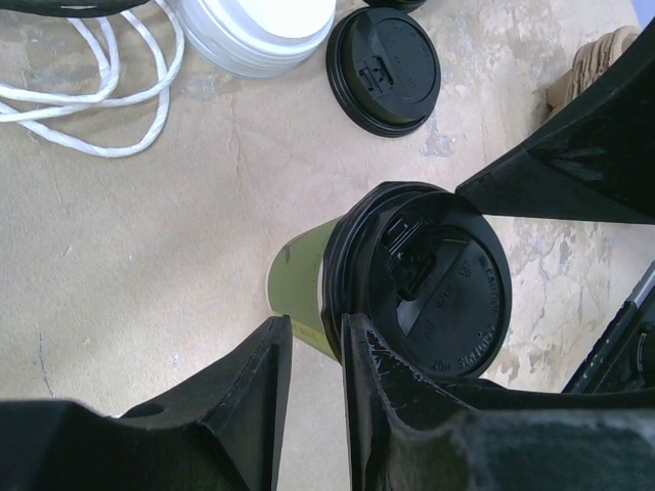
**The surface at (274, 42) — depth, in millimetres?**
233 mm

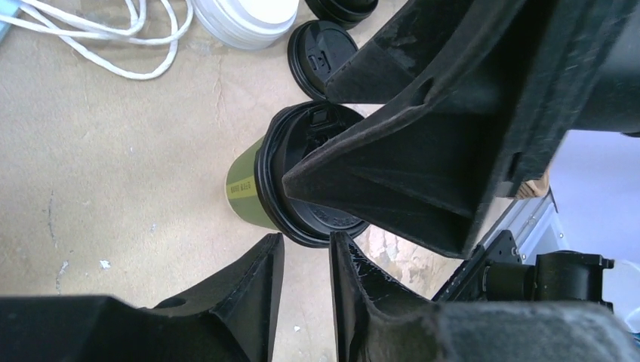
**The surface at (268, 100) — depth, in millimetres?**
303 mm

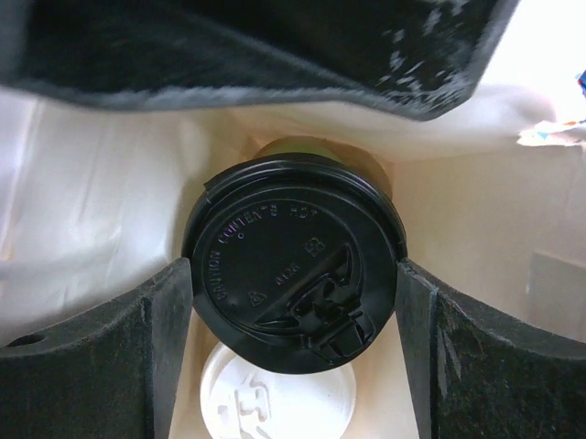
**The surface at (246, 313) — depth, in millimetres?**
154 mm

